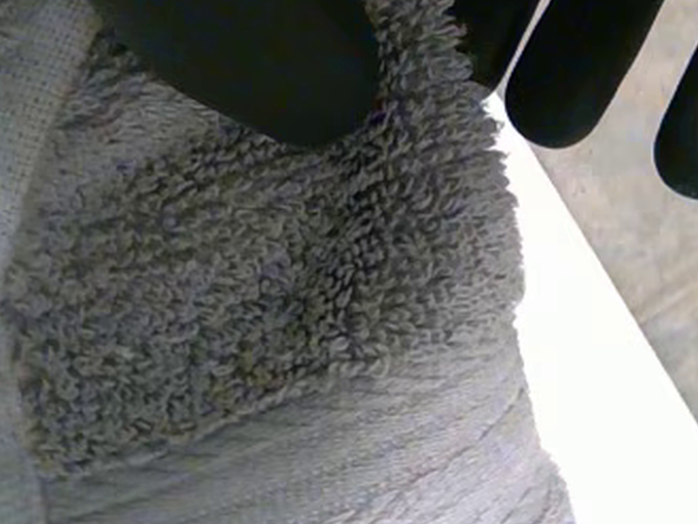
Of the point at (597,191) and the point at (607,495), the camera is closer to the point at (607,495).
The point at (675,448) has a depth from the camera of 63.8 centimeters.
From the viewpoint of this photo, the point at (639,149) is 74.5 centimeters away.
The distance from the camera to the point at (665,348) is 72.5 centimeters.
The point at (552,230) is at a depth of 73.1 centimeters.
